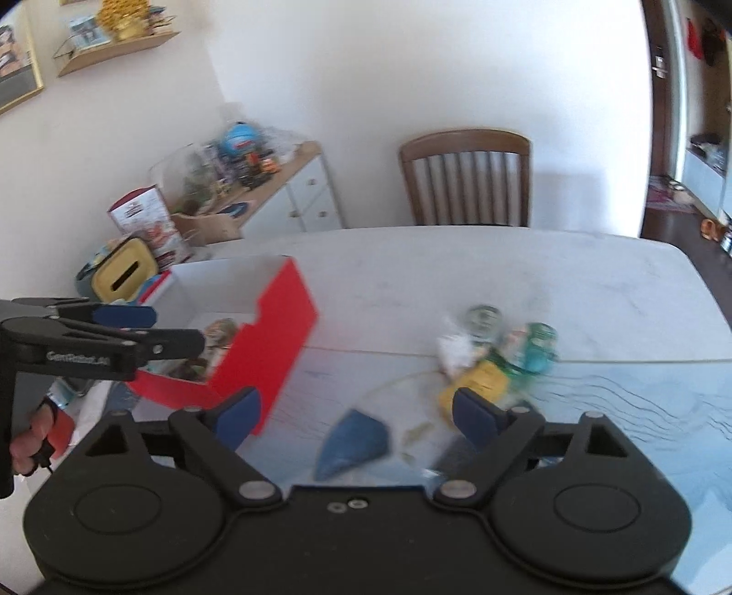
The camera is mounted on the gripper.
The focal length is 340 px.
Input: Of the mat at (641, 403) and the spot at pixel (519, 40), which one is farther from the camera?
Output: The spot at pixel (519, 40) is the more distant one.
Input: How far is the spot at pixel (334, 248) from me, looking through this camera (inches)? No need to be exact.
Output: The depth is 25 inches.
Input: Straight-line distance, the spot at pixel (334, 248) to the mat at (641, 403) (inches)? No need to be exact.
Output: Around 22 inches, point to point.
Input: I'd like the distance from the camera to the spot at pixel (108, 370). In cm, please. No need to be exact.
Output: Close to 14 centimeters.
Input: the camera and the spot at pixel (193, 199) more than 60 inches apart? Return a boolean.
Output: false
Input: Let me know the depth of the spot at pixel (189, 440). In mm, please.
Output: It's 70 millimeters away.
